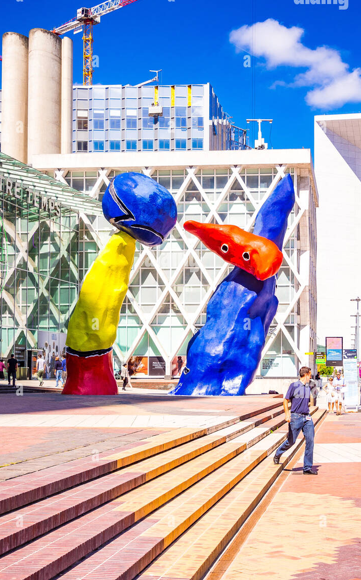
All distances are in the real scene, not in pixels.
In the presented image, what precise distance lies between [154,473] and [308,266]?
4706cm

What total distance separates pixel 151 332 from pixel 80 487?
46.3 metres

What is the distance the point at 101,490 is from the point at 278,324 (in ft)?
151

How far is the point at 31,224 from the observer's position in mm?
43987

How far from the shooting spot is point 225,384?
27.6 m

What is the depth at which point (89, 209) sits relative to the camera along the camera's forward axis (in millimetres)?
46855

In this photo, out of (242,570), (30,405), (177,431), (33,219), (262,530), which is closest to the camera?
(242,570)

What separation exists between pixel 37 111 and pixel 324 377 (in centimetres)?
4089

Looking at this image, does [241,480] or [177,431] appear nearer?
[241,480]

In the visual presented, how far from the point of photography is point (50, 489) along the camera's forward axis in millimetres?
6522

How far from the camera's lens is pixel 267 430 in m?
16.1

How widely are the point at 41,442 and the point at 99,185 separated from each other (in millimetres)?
45551

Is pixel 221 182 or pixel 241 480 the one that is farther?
pixel 221 182

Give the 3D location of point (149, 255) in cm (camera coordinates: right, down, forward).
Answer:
(-225, -255, 5402)

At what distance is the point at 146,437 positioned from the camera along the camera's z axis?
1117 centimetres

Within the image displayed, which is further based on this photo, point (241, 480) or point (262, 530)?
point (241, 480)

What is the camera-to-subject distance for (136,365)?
52.9 metres

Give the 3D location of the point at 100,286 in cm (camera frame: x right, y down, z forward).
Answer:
(-269, -11, 2474)

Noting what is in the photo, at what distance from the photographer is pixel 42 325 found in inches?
1733

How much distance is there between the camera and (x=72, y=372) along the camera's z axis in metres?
24.7

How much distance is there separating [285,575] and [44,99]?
75.9 metres

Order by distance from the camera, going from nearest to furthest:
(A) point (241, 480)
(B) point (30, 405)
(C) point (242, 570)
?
(C) point (242, 570)
(A) point (241, 480)
(B) point (30, 405)

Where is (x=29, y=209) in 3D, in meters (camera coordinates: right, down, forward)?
(-8.77, -4.64, 42.39)
